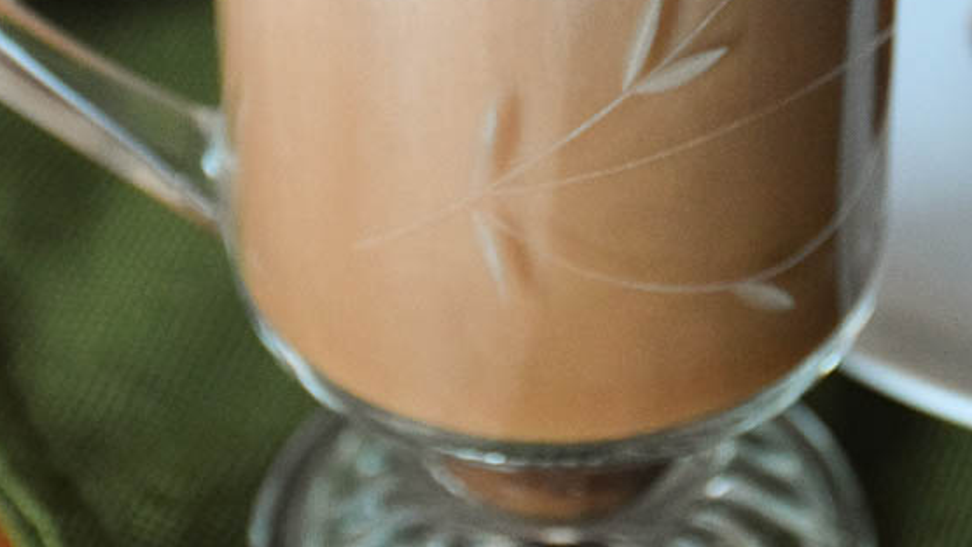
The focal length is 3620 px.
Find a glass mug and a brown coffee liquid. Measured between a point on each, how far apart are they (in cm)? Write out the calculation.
Glass mug: at (504, 130), depth ≈ 36.5 cm
Brown coffee liquid: at (560, 152), depth ≈ 36.5 cm
Difference in the image plane ≈ 0.6 cm
Depth difference = 36.5 - 36.5 = 0.0 cm
Total distance = sqrt(difference in the image plane^2 + depth difference^2) = sqrt(0.6^2 + 0.0^2) = 0.6 cm
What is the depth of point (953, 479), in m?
0.443
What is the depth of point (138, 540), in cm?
43.2
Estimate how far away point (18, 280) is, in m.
0.466
